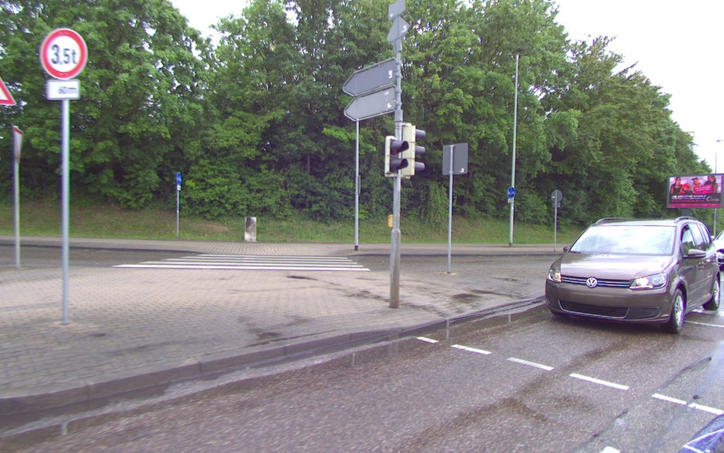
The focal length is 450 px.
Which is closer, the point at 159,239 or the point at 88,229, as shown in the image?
the point at 159,239

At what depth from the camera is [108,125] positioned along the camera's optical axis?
67.0 ft

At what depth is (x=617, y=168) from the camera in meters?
36.3

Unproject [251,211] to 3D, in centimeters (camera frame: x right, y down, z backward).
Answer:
(-617, -83, -2485)

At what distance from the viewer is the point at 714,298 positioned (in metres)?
8.25

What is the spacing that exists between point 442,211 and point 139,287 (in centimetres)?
2263

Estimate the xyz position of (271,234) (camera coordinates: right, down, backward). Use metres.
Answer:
(-4.83, 0.38, -23.89)

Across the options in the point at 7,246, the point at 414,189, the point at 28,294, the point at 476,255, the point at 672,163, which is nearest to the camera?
the point at 28,294

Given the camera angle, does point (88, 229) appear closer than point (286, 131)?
Yes

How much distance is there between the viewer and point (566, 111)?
87.9 ft

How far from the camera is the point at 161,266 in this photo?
37.5 ft

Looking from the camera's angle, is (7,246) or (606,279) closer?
(606,279)

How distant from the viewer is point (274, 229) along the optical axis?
24203 millimetres

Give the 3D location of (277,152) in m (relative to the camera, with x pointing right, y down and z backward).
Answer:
(-4.77, -3.96, -25.05)

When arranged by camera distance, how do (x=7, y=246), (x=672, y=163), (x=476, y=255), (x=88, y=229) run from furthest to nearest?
(x=672, y=163) > (x=88, y=229) > (x=476, y=255) > (x=7, y=246)

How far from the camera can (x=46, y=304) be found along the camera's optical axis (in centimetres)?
642

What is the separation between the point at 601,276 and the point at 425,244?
1636 centimetres

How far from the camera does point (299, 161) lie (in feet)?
82.4

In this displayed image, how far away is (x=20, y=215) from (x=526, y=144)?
1196 inches

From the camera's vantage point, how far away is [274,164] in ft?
81.6

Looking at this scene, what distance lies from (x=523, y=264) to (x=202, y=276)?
1048cm

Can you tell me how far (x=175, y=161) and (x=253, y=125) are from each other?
459 centimetres

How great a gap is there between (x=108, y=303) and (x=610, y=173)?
38272 mm
